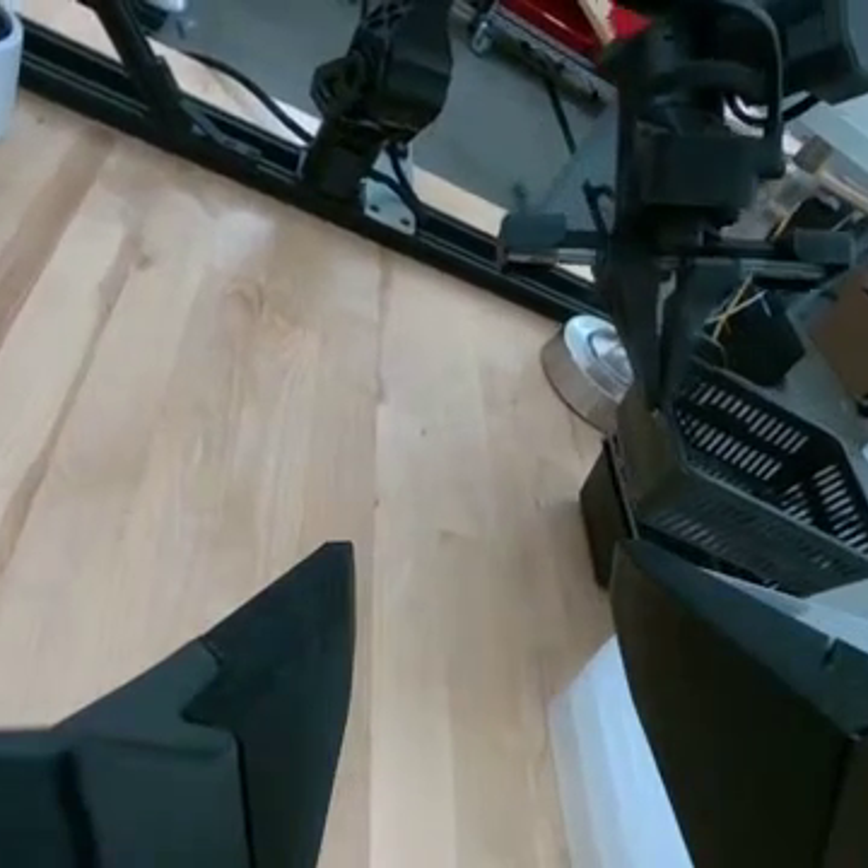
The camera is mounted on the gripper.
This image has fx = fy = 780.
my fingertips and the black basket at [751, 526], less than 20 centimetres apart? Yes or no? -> no
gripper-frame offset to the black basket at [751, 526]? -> right by 16.6 centimetres, down by 12.8 centimetres, forward by 26.4 centimetres
